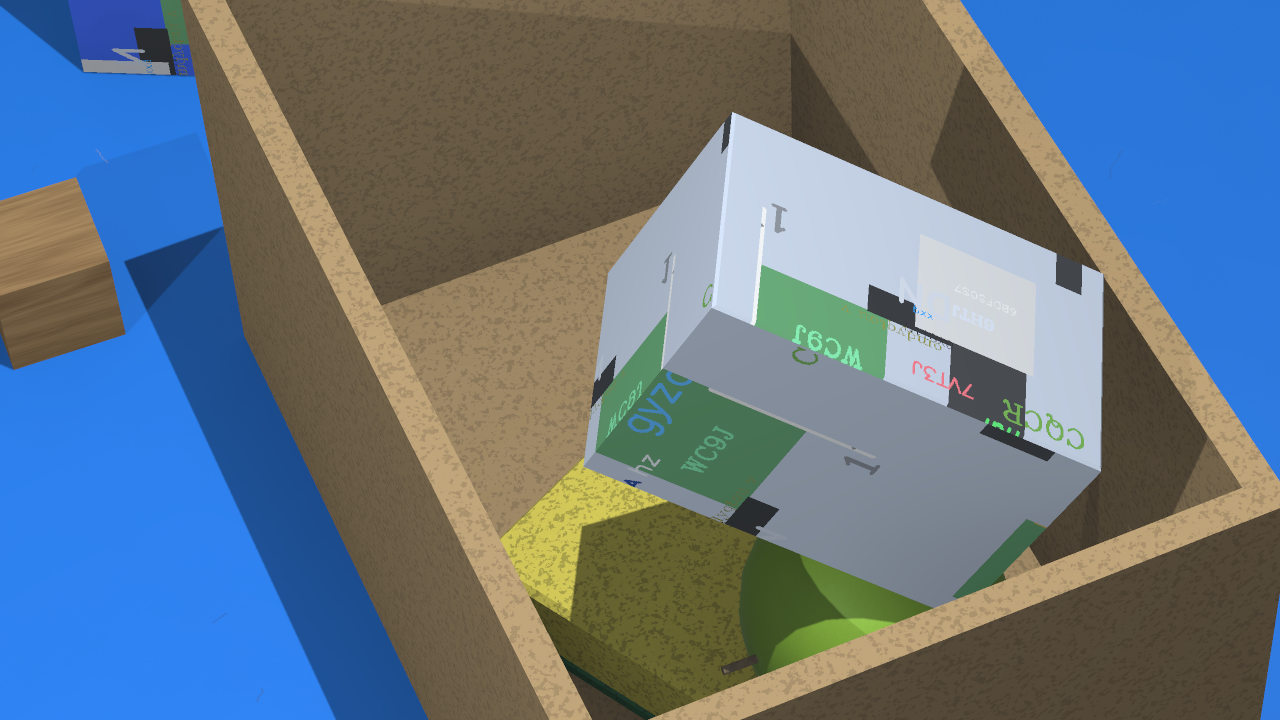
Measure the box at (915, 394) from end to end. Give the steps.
Real size ≈ 14.7 cm
Opposite edges: (610, 270), (1100, 469)
Apparent size = √((1100 - 610)² + (469 - 270)²) = 529 px
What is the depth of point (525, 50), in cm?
124.3
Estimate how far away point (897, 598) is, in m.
1.085
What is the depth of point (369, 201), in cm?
126.5
